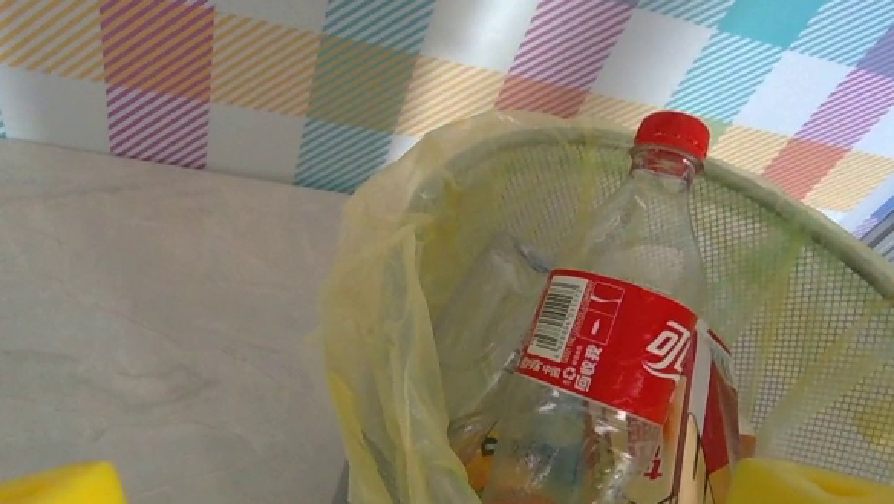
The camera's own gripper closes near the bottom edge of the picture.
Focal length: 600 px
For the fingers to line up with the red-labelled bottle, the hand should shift 0.07m to the right.
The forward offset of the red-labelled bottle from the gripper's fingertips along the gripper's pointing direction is 0.12m.
